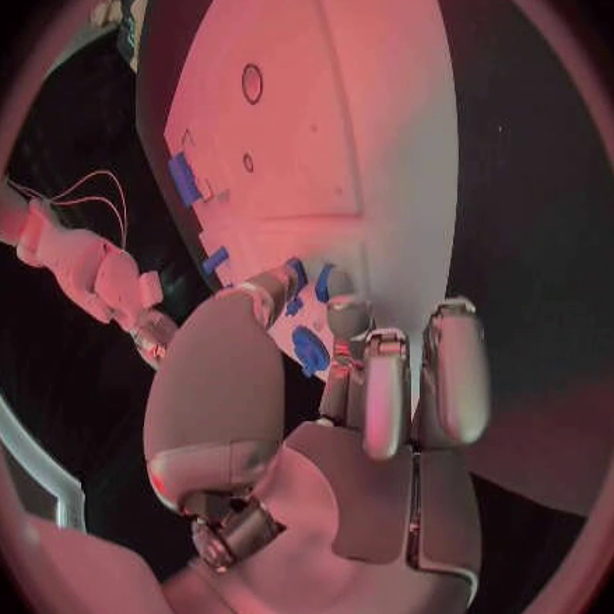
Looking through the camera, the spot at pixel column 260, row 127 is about 0.105 m away.
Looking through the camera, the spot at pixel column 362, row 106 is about 0.068 m away.
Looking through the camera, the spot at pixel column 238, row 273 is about 0.279 m away.
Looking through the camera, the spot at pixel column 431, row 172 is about 0.067 m away.
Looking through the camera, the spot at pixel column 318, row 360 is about 0.228 m away.
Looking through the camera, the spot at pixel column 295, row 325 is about 0.246 m away.
